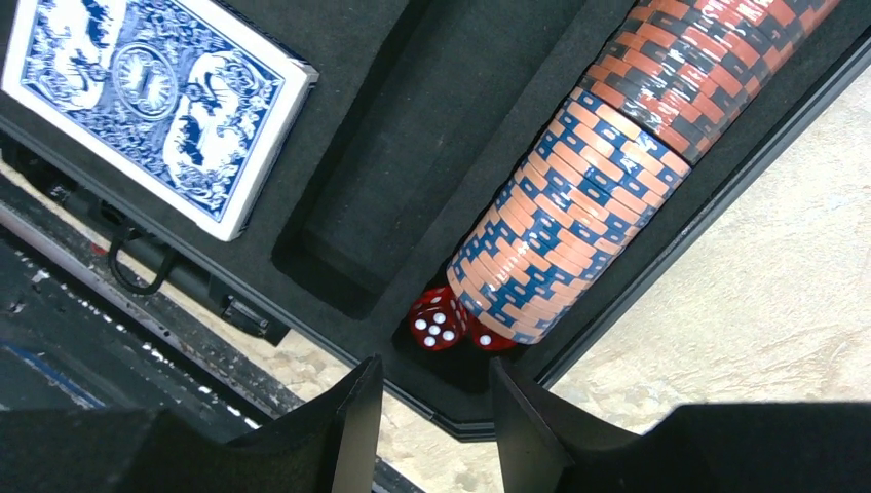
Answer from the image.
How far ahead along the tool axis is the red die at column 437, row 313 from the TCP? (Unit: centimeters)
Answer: 1.9 cm
